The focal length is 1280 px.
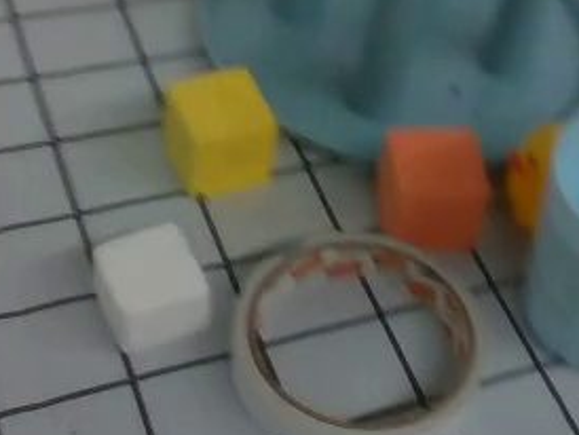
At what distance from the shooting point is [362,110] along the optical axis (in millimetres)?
560

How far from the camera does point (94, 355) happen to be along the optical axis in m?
0.469

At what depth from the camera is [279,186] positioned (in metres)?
0.531

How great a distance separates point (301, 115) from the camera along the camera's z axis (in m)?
0.556

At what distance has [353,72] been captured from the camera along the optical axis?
0.575 meters

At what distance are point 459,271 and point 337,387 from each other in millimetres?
77

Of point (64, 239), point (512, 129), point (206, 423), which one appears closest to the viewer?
point (206, 423)

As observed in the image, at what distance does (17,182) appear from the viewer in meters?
0.520

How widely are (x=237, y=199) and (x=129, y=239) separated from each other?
6.8 centimetres

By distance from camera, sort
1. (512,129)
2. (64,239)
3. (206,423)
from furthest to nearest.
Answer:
(512,129)
(64,239)
(206,423)

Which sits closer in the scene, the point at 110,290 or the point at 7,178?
the point at 110,290

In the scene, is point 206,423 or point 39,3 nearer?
point 206,423

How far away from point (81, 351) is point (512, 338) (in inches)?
6.37

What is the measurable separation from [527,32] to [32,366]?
10.30 inches

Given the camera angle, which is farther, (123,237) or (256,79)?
(256,79)

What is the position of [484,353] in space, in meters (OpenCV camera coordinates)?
(0.072, 0.050, 0.469)

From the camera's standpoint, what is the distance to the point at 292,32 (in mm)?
592

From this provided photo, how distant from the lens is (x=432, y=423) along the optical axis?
0.444 meters

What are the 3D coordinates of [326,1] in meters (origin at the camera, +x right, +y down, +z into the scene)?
(0.017, -0.103, 0.606)

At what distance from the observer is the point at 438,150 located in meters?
0.501

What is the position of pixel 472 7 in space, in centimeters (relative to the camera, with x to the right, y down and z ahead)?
(8.9, -10.2, 61.6)

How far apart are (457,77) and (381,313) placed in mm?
141

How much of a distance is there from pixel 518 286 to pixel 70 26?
0.770ft
